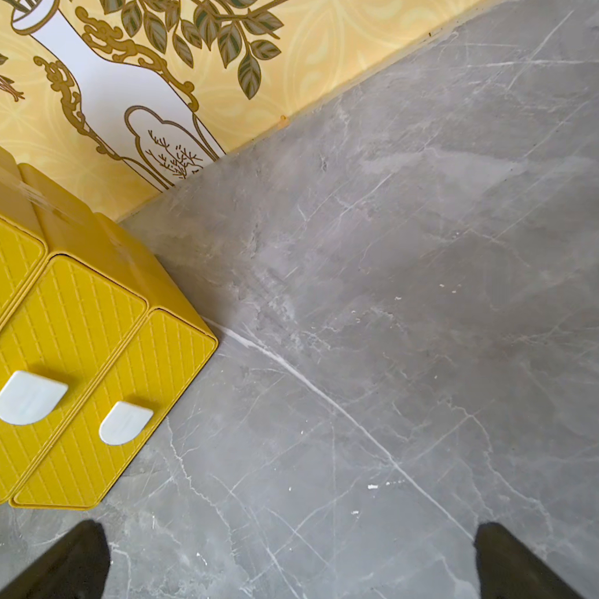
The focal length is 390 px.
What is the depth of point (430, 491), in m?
0.211
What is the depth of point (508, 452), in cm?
19.8
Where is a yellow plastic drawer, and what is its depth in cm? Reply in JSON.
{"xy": [160, 362], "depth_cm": 31.2}
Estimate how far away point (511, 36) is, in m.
0.299
